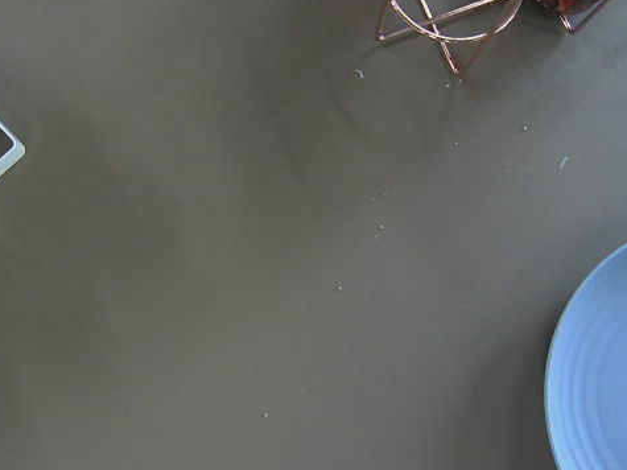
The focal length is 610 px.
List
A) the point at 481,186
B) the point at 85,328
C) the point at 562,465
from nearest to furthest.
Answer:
the point at 562,465
the point at 85,328
the point at 481,186

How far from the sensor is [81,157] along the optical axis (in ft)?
1.32

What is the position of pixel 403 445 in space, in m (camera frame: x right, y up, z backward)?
(0.056, -0.132, -0.382)

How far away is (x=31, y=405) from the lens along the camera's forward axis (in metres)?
0.38

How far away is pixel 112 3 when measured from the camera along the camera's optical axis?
42.0cm

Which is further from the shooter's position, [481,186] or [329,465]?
[481,186]

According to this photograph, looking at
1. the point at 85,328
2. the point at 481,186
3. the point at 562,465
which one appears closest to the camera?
the point at 562,465

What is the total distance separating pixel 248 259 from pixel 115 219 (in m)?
0.09

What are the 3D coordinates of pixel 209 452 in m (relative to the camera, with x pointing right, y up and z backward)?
(-0.064, -0.133, -0.376)

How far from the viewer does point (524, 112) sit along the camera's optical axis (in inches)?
16.53

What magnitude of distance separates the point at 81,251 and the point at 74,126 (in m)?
0.08

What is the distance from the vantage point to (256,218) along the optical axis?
1.314ft

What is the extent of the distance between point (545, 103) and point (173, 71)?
25.4cm

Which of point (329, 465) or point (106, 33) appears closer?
point (329, 465)

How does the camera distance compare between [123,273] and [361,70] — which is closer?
[123,273]

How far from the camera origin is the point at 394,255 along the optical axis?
400mm

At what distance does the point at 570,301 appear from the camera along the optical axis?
0.37m

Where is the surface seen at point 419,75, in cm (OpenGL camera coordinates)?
(7.2, 10.9, -42.1)

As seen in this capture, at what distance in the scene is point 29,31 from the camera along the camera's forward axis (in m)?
0.41

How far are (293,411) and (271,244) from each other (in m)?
0.11

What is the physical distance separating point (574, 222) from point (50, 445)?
0.36 meters

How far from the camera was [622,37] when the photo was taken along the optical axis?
43.2 centimetres

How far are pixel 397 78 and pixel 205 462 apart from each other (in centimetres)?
27.9
